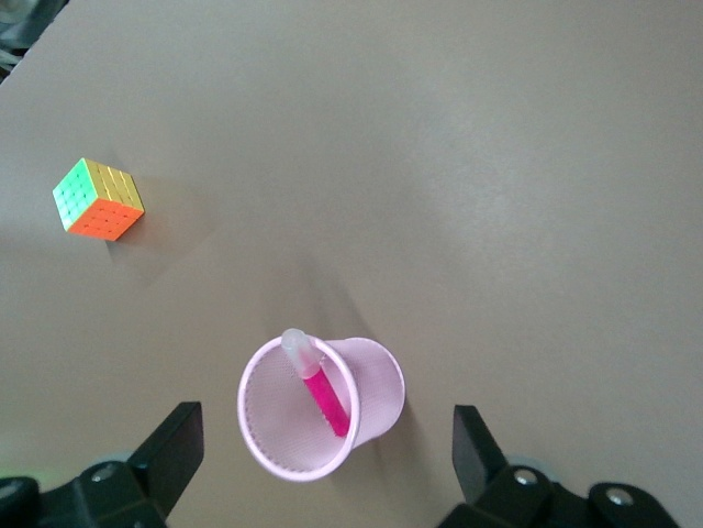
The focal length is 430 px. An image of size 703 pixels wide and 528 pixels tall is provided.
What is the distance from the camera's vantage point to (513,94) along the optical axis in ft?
1.08

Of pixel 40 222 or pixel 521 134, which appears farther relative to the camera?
pixel 40 222

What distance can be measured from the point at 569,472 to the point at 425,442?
9.9 cm

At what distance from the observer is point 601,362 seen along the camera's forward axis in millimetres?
281

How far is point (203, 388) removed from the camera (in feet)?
1.38

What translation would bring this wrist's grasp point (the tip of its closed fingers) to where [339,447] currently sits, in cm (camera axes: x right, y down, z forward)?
(0.0, 6.9, 14.9)

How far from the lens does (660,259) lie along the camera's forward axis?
0.899 feet

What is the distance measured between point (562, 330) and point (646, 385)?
58mm

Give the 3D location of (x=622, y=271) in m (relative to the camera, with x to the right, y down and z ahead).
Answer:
(0.179, 0.002, 0.282)

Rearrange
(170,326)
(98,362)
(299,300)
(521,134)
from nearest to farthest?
(521,134)
(299,300)
(170,326)
(98,362)

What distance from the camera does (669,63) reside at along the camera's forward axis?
0.29 m

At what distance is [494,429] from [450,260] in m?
0.13

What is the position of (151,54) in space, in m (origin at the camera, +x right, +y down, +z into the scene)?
(-0.251, -0.264, 0.520)

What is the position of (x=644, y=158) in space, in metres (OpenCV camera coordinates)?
(0.196, -0.074, 0.285)

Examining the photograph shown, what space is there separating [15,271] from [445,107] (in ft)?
2.00

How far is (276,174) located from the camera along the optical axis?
416 millimetres

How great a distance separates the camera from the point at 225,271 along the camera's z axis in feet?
1.40

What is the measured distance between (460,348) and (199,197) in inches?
12.29

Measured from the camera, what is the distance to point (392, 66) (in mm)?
376

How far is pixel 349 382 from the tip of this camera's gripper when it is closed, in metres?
0.09

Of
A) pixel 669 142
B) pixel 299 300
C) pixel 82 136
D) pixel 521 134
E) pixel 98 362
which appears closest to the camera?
pixel 669 142

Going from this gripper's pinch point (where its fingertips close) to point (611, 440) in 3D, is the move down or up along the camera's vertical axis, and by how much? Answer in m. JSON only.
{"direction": "down", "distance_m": 0.049}

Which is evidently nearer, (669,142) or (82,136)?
(669,142)

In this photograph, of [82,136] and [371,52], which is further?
[82,136]

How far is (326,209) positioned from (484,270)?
0.492 feet

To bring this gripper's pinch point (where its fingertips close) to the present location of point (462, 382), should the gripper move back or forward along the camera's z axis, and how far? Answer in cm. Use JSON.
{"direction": "forward", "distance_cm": 15.3}

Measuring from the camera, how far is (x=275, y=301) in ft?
1.31
